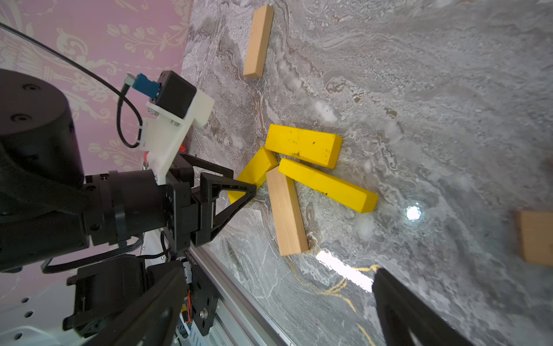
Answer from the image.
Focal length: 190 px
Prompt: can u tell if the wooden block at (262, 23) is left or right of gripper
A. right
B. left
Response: B

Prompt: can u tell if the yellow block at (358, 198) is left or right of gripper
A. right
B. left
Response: A

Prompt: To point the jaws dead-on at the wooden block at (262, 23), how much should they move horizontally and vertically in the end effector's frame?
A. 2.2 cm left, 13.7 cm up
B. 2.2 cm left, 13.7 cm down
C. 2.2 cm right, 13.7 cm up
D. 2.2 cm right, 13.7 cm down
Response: A

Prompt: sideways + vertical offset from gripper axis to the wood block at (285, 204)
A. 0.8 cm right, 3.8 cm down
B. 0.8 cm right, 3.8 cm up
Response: A

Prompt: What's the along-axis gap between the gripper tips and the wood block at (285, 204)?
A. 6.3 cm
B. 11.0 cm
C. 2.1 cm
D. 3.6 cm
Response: B

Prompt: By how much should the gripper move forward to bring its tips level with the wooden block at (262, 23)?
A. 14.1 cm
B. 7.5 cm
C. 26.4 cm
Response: C

